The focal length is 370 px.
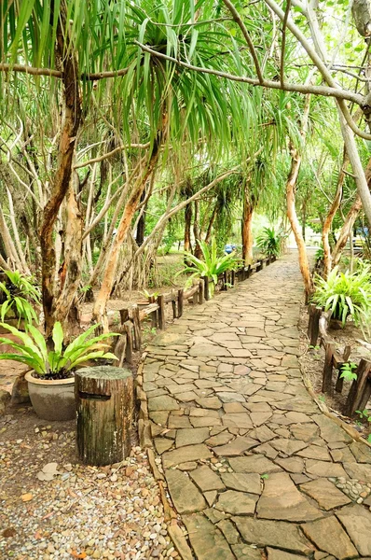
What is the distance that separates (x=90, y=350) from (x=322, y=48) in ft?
8.76

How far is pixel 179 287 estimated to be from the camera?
814 cm

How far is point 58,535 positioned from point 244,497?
88 cm

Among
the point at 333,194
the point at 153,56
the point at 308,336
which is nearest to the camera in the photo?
the point at 153,56

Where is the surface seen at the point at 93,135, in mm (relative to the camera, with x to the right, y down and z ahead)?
(-1303, -2044, 5250)

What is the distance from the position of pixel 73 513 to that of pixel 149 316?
10.2 ft

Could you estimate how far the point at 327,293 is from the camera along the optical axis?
5.00m

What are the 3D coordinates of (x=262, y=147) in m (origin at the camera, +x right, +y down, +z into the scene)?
(0.93, -1.60, 4.48)

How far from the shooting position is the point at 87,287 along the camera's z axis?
433 cm

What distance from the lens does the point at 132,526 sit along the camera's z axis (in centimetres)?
168

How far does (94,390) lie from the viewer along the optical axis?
2035 mm

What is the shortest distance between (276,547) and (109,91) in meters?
2.66

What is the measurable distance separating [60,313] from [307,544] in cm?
228

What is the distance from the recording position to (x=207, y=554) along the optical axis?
1.50 meters

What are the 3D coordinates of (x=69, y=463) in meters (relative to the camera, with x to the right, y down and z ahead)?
(-0.67, 1.05, 2.12)

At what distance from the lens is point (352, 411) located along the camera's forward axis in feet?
8.87

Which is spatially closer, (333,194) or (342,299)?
(342,299)

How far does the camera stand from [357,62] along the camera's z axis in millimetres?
5383

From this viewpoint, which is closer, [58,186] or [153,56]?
[153,56]

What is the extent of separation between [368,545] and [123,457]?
127 centimetres

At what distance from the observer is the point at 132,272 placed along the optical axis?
6738mm

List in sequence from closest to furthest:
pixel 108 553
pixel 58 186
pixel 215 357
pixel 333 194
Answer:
pixel 108 553, pixel 58 186, pixel 215 357, pixel 333 194

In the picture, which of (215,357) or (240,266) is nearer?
(215,357)
